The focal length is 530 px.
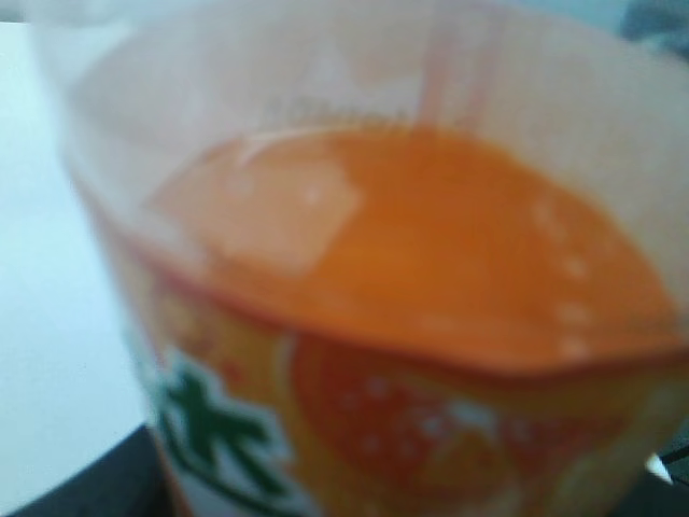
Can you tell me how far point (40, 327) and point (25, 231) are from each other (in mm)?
71

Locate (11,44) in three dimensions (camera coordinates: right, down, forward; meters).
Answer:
(-0.283, -0.166, 0.453)

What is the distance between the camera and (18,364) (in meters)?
0.203

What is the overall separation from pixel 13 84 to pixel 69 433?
0.317m

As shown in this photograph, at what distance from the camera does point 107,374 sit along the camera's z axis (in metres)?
0.202

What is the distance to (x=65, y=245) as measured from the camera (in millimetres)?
258

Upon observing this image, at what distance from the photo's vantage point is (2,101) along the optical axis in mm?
372

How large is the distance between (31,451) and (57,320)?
60 mm

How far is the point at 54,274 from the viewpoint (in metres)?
0.242

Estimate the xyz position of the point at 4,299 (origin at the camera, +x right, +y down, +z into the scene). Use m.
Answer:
(-0.145, 0.025, 0.228)

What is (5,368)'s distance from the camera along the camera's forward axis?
0.658 ft

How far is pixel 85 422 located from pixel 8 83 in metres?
0.318

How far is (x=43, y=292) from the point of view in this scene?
0.233m

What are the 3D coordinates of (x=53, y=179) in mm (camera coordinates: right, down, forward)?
(-165, -35, 303)

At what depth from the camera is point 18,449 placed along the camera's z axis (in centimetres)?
17.6

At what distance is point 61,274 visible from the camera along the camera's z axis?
9.53 inches
